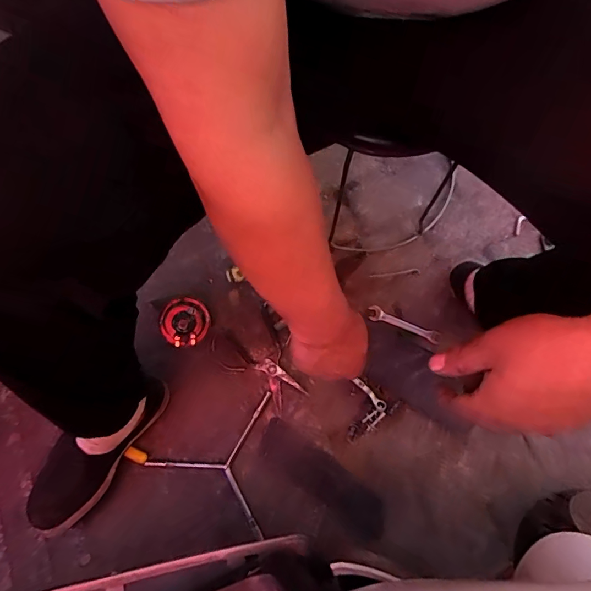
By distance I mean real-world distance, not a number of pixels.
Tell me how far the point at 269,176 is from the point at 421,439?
0.60 meters

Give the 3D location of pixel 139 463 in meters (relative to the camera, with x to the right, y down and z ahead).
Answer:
(-0.259, 0.279, 0.698)

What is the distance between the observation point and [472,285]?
686 millimetres

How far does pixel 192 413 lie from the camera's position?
73.1 centimetres

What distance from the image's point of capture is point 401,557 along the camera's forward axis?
0.66 meters

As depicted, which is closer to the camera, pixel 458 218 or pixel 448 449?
pixel 448 449

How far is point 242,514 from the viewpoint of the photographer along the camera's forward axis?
68.8 centimetres

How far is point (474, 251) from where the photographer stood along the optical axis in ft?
2.64

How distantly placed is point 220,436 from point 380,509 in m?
0.29

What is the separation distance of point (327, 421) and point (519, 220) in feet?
1.71

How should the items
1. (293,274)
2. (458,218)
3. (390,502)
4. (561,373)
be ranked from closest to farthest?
(561,373)
(293,274)
(390,502)
(458,218)

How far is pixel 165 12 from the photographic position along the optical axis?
194 mm

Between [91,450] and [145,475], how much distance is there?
0.11 meters

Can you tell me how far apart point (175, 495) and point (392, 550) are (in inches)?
14.14

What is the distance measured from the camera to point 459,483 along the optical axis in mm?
705

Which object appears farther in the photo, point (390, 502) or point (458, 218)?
point (458, 218)

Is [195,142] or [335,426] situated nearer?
[195,142]

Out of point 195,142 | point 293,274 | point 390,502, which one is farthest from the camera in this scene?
point 390,502

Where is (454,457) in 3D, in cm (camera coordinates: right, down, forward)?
(27.1, 27.4, 71.5)

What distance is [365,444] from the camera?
0.72m

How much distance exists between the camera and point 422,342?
2.466 ft

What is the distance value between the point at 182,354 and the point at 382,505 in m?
0.42

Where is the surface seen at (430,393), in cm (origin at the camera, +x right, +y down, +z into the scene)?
(22.8, 16.7, 71.4)
